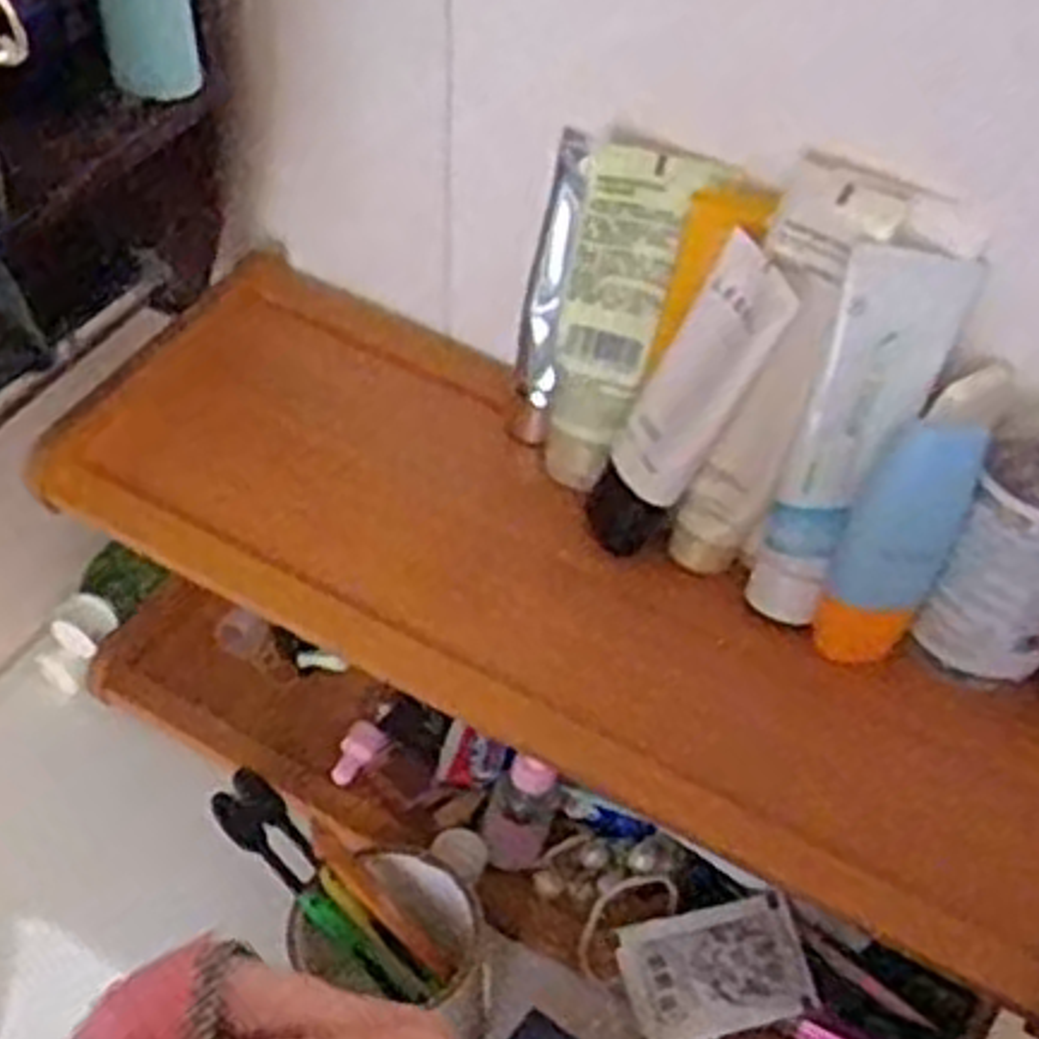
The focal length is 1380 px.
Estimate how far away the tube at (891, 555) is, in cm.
53.9
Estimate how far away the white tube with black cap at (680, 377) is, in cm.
57.1
